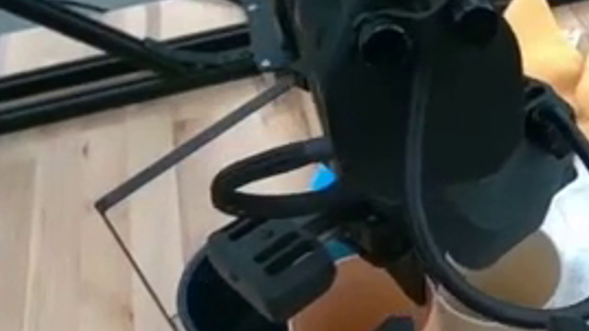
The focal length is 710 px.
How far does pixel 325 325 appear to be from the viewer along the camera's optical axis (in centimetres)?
38.5

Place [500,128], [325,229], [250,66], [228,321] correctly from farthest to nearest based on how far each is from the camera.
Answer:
[250,66]
[228,321]
[325,229]
[500,128]

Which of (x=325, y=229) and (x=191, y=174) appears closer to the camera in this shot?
(x=325, y=229)

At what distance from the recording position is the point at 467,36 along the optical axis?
0.19 meters

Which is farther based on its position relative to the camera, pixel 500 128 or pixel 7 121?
pixel 7 121

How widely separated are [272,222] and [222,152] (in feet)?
1.45

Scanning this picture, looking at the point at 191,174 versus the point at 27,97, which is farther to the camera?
the point at 27,97

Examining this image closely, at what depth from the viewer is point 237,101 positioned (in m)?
0.80

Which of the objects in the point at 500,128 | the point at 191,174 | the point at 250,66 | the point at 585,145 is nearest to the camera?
the point at 500,128

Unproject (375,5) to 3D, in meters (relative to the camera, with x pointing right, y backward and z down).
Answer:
(0.022, -0.194, -0.043)

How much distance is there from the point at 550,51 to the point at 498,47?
0.54m

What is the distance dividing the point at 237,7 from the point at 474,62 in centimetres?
74.4

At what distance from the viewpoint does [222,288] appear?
0.51 meters

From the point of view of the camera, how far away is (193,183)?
72.9 centimetres

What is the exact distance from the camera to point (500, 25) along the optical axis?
19.4 centimetres

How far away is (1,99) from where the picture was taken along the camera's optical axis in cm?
85.0

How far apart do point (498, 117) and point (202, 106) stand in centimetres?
61.8

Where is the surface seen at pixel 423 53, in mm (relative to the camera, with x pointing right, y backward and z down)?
(35, -194, -30)

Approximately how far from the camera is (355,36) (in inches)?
7.65

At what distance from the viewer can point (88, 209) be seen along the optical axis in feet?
2.39

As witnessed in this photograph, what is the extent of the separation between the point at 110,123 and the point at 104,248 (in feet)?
0.57

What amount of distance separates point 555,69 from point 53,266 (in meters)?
0.50

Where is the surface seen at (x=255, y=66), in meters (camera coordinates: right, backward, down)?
(-0.039, -0.820, -0.107)
